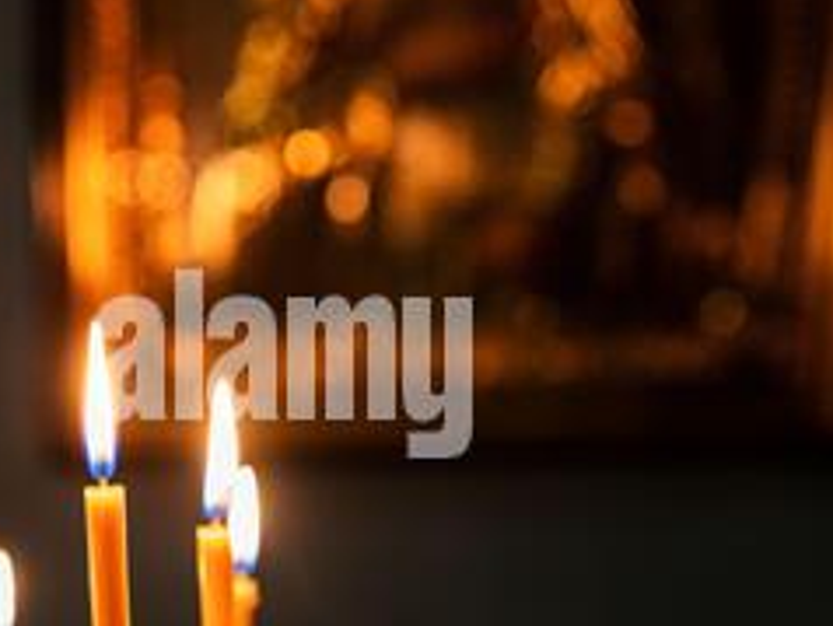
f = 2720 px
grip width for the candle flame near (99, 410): 0.6cm
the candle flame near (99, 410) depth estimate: 52.2cm
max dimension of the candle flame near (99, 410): 3.0cm
